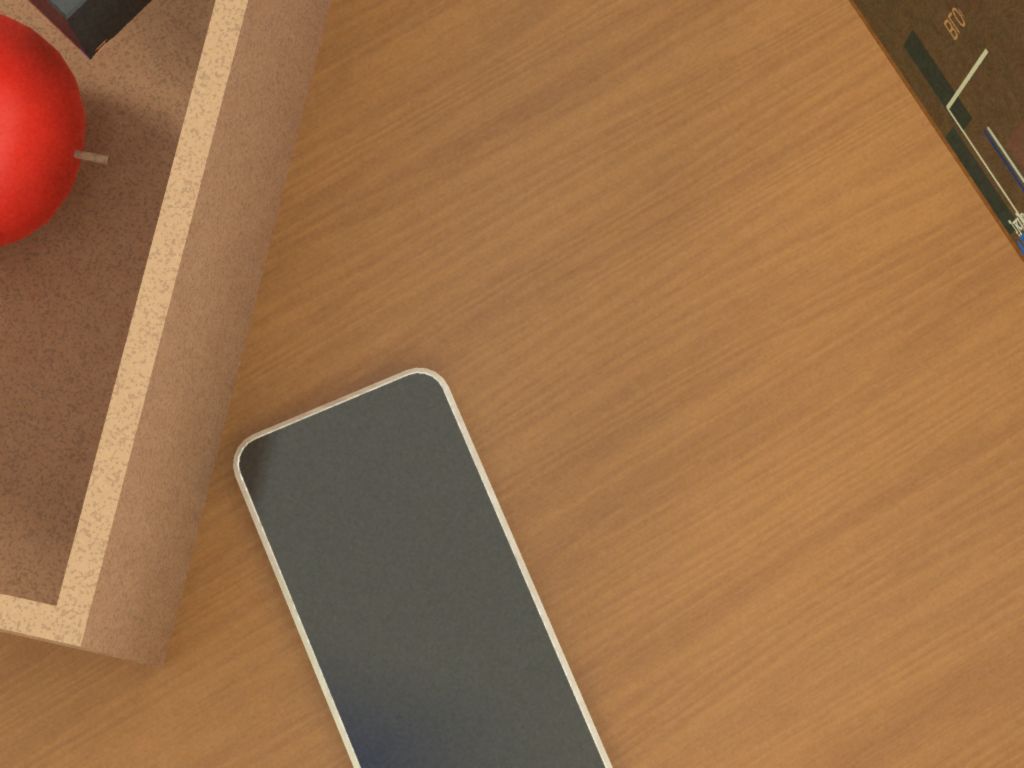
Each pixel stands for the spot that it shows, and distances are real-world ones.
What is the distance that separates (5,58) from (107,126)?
0.218ft

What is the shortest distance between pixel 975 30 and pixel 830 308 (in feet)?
2.033

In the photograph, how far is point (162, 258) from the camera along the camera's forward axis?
50.2cm

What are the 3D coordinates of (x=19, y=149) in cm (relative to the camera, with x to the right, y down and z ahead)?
(-14.1, -6.7, 56.6)

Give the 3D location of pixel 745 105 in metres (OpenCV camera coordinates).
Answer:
(0.075, -0.089, 0.635)

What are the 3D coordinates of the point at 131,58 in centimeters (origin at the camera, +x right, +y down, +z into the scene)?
(-12.2, -10.4, 63.4)

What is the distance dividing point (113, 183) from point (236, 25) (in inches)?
5.09

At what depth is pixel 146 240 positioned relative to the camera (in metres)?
0.623

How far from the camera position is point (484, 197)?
62.9 cm

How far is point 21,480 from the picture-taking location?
0.609m

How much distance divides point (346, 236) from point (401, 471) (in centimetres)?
7.9

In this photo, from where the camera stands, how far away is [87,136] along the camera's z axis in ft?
2.064

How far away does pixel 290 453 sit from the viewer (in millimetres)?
605

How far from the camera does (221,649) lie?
23.72 inches

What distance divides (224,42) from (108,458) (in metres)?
0.112

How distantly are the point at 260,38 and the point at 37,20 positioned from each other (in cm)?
12.9

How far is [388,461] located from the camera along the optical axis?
0.605 meters

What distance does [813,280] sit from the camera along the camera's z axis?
0.625m
